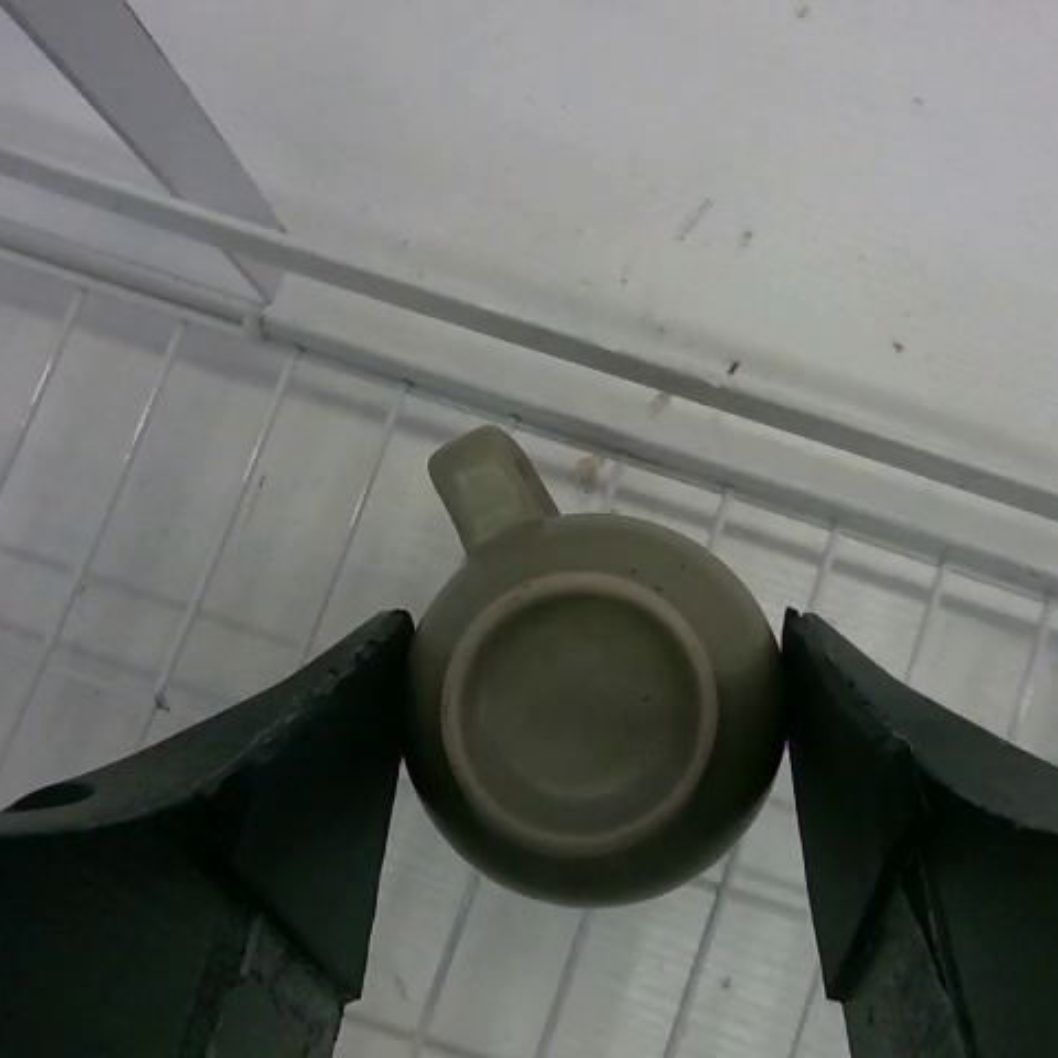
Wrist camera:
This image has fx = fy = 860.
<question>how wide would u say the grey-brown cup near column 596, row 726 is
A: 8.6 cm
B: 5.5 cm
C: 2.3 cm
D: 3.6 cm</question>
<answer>B</answer>
